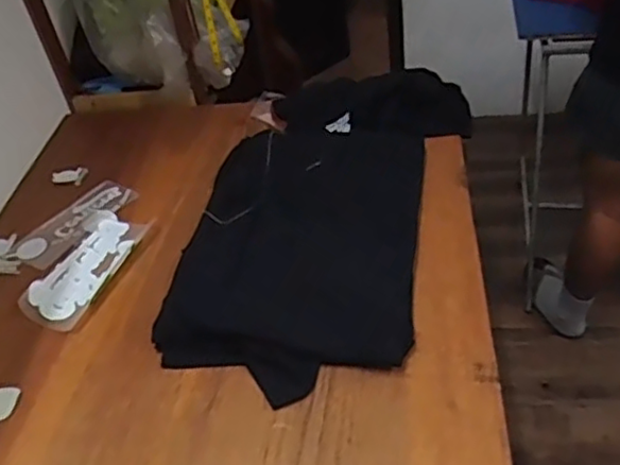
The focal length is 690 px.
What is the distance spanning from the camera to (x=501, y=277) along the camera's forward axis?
2139 mm

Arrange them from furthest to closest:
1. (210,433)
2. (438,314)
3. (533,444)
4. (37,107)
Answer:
(533,444), (37,107), (438,314), (210,433)

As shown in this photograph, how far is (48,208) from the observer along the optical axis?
1357mm

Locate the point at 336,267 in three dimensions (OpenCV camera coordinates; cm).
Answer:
(4.0, 5.3, 106.0)

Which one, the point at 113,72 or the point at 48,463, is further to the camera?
the point at 113,72

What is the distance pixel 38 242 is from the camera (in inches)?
50.86

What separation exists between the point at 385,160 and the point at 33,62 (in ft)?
2.69

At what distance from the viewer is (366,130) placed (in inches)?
54.41

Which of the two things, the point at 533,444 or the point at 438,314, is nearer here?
the point at 438,314

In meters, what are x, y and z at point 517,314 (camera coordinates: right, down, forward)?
(0.609, 0.241, 2.021)

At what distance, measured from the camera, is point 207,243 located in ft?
3.87

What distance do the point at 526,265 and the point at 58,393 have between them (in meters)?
1.55

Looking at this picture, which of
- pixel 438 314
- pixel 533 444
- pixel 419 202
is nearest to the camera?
pixel 438 314

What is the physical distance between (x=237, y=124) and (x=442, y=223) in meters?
0.53

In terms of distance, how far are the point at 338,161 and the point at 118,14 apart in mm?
638

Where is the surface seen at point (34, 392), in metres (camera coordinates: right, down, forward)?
(-0.402, 0.233, 1.016)

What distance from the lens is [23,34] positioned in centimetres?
151.5

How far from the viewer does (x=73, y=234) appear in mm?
1292

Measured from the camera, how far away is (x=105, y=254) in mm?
1242

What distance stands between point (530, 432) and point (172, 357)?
109.3 centimetres

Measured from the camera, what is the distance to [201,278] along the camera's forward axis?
43.67 inches

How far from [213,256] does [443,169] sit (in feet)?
1.58

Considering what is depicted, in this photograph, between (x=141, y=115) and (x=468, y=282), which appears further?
(x=141, y=115)
